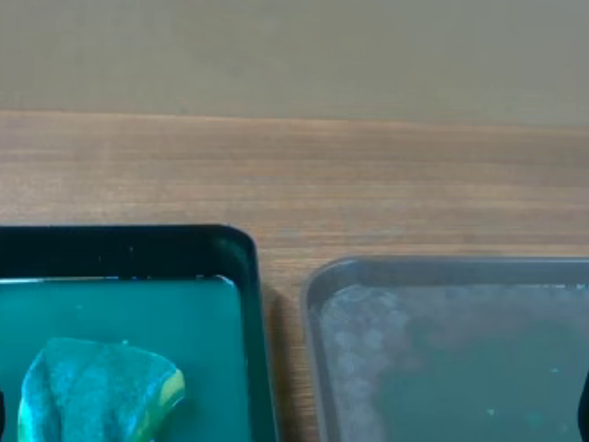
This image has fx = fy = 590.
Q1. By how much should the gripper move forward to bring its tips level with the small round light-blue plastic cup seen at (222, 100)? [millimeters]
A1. I can't tell, because I don't see any small round light-blue plastic cup.

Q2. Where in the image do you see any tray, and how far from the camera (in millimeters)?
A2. (105, 241), 354 mm

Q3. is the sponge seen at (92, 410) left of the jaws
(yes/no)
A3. Yes

